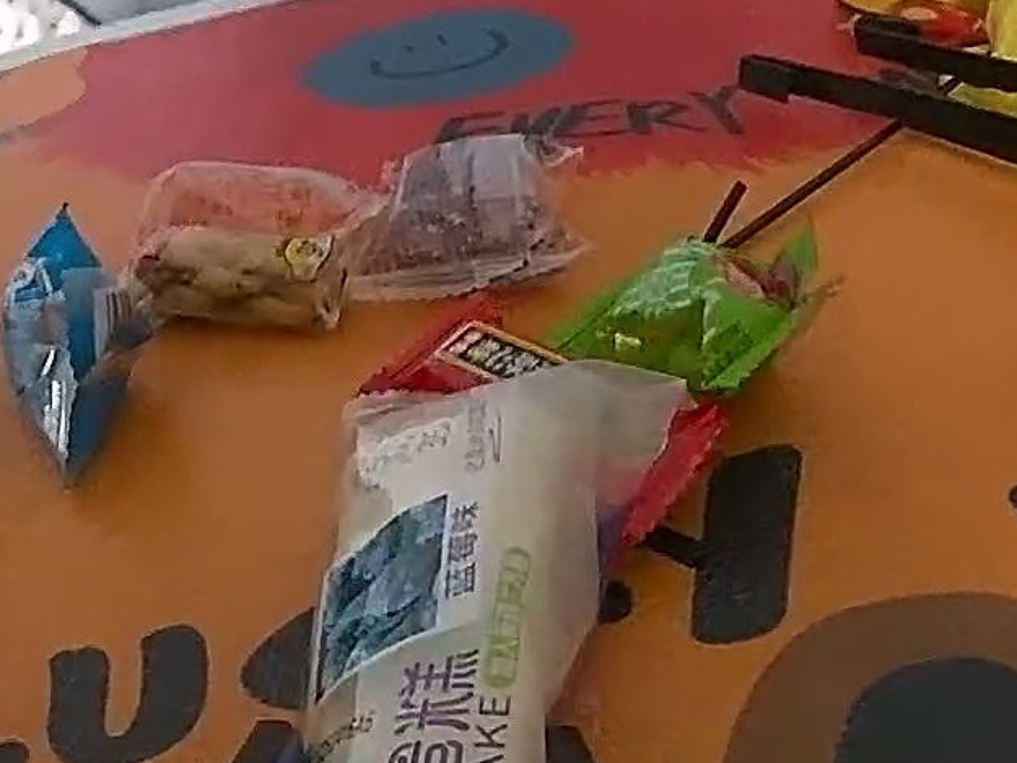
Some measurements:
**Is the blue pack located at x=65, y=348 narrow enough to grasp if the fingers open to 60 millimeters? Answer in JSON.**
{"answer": true}

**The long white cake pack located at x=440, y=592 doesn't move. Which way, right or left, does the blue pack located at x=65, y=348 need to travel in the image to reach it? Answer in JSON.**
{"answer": "right"}

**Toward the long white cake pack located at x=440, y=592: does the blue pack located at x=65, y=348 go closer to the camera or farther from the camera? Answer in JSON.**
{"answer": "closer"}

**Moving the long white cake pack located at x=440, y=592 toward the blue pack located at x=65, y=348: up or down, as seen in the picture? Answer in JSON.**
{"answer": "up"}

